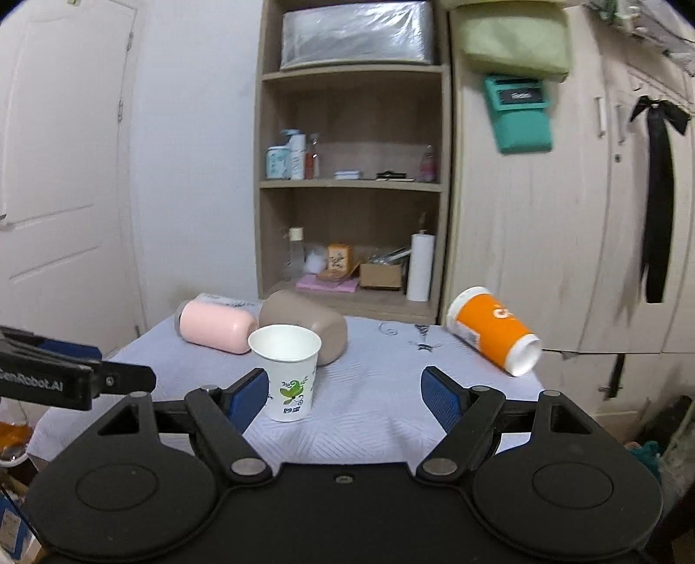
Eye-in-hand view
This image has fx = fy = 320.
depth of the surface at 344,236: 106 cm
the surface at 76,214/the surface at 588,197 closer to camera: the surface at 588,197
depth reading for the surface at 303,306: 41 cm
